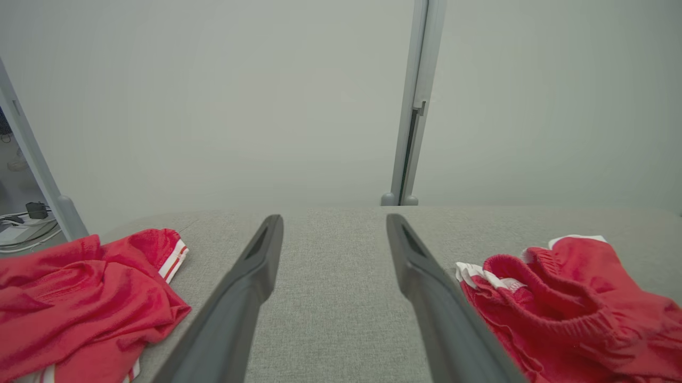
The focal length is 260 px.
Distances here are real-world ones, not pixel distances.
Next, the distance between the point at column 419, row 300 and the point at column 107, row 94.
=> About 85.4 centimetres, straight-line.
Estimate the distance from the camera to the point at column 291, row 181.
=> Approximately 75.7 centimetres.
Need depth of the point at column 358, row 348 from the camera.
=> About 21.9 centimetres from the camera.
